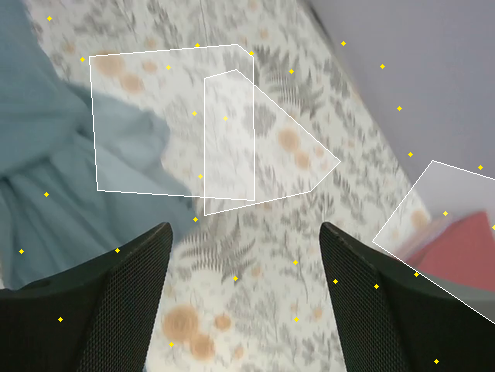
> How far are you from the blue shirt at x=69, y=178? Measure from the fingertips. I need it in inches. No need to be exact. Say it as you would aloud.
nine inches
